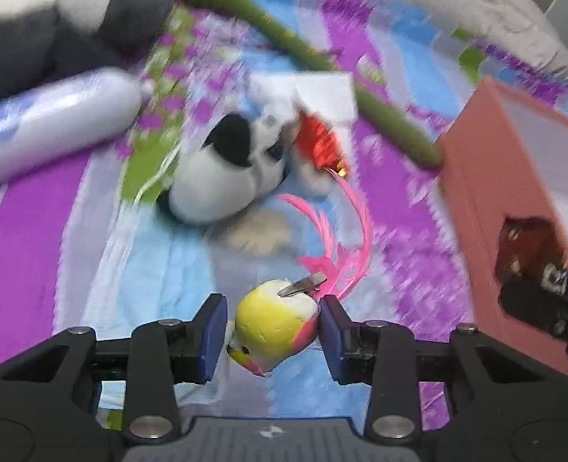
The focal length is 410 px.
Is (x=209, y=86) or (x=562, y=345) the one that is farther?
(x=209, y=86)

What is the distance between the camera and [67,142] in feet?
0.953

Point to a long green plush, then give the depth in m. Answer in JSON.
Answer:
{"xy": [301, 50], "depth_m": 0.452}

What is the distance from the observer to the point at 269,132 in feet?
0.913

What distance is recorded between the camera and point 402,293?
322 mm

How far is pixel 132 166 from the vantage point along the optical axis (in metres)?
0.327

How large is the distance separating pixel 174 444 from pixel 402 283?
0.294 metres

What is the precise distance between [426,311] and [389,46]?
41.7 cm

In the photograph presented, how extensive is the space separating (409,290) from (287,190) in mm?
131

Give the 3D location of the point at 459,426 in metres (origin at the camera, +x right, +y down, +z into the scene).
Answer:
(0.030, 0.033, 0.059)

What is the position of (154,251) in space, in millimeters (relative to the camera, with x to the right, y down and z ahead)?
(-91, 15, 279)

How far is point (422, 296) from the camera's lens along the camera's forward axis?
0.321m

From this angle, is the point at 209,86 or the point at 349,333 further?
the point at 209,86

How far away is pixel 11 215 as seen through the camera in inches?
10.16

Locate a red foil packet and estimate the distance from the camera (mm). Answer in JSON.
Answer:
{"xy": [319, 137], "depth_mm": 363}

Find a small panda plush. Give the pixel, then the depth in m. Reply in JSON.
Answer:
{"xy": [224, 171], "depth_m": 0.260}

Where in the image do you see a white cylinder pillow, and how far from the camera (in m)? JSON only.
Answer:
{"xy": [21, 137], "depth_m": 0.256}

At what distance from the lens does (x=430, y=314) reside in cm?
31.3

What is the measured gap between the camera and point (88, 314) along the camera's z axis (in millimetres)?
240

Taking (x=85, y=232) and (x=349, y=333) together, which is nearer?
(x=349, y=333)

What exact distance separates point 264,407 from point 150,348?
0.178 meters
